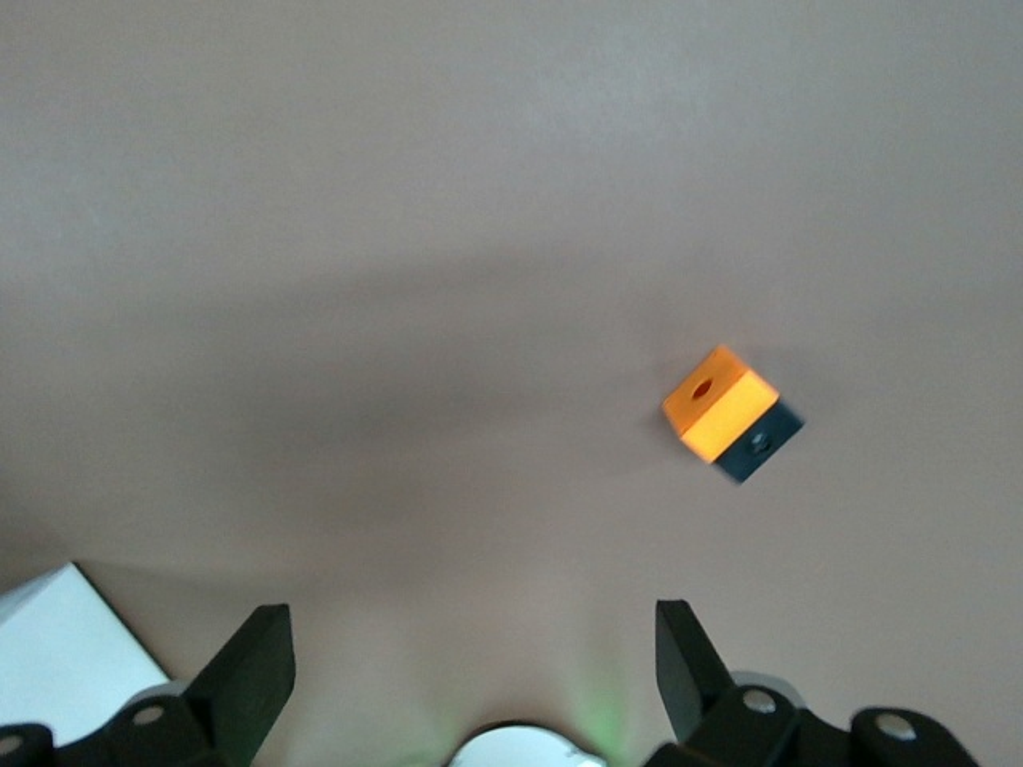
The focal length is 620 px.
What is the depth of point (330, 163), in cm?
47.7
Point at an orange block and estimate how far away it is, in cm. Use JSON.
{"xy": [723, 395], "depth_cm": 45.6}
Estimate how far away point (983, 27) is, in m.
0.44
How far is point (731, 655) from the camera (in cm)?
62.6
